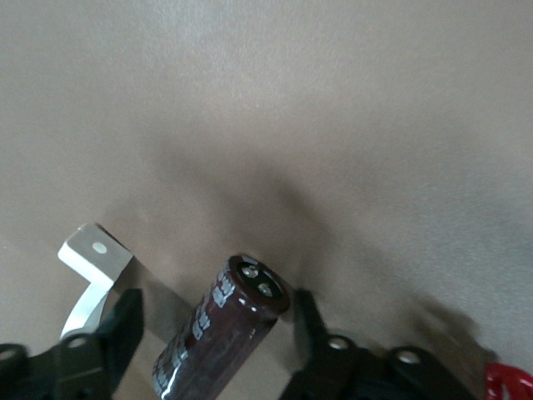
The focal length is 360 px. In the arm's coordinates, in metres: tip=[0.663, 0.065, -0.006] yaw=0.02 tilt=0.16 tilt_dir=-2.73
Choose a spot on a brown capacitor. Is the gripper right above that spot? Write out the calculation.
Brown capacitor: at (217, 331)
Spot straight below the gripper: (217, 317)
Error right in the picture: about 0.007 m
Error up in the picture: about 0.013 m (measured in the arm's xy plane; from this camera angle, the point appears below the landing spot)
Picture right, in the arm's axes = (cos(yaw), sin(yaw)) = (cos(0.02), sin(0.02)) = (1.000, 0.020)
Picture up, in the arm's axes = (-sin(yaw), cos(yaw)) = (-0.020, 1.000)
Move = error right * picture right + error up * picture up = 0.007 * (1.000, 0.020) + 0.013 * (-0.020, 1.000) = (0.007, 0.013) m
Target = tip + move = (0.663, 0.065) + (0.007, 0.013) = (0.670, 0.078) m
Length of the move = sqrt(0.007^2 + 0.013^2) = 0.015 m
Lined up (within 0.02 m)? 0.015 < 0.02, so yes
